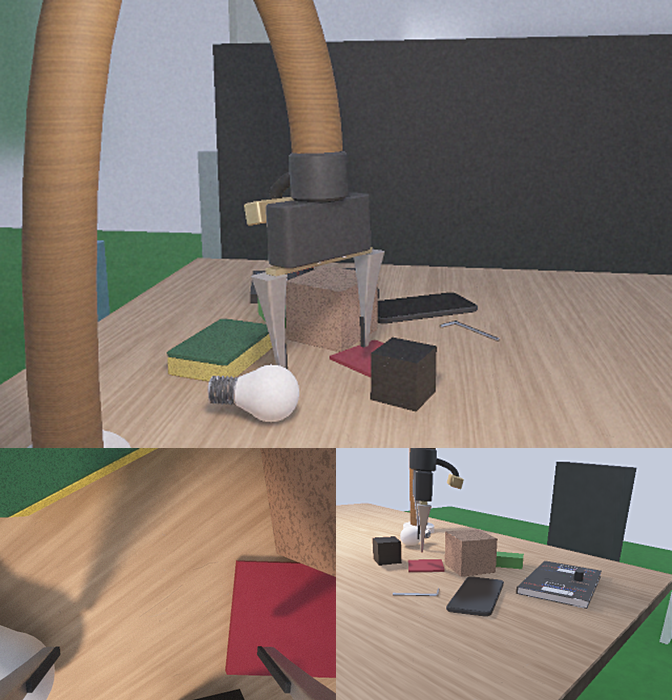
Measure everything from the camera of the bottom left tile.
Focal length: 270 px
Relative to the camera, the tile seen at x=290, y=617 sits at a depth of 16.6 cm.
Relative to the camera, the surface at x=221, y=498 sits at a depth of 15.3 cm.
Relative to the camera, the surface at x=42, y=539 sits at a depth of 15.5 cm.
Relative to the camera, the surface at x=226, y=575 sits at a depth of 16.4 cm.
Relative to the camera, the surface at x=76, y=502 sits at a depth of 15.1 cm.
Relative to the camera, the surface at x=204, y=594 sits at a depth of 16.6 cm.
